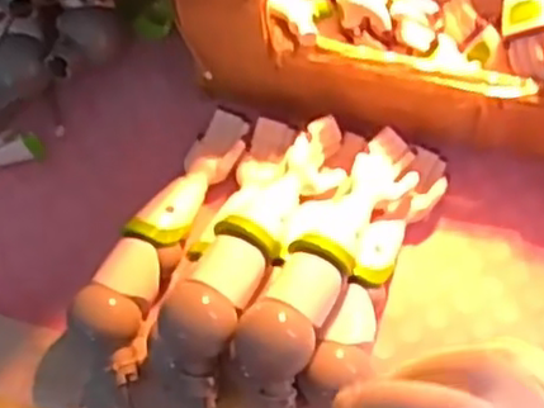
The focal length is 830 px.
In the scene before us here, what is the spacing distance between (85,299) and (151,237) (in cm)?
4.7

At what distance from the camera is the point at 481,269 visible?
1.435 ft

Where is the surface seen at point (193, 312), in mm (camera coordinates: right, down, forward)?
(-35, 50, 374)

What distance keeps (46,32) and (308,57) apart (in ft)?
0.53

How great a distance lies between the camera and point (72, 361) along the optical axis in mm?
441

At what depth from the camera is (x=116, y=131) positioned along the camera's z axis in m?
0.51

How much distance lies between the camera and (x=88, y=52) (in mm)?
484

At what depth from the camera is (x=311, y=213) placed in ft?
1.35

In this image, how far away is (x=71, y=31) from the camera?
48.4 centimetres

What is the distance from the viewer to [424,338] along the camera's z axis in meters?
0.42

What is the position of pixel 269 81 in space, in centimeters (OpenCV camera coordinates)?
(-0.1, -6.3, 44.5)

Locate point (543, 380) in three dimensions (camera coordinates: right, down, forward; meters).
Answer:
(0.092, 0.059, 0.270)

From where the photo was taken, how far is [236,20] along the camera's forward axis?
416mm

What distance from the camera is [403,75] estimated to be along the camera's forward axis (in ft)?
1.38

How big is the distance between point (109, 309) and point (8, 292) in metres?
0.08

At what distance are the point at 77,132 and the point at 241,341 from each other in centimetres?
18.5

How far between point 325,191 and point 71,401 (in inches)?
6.81
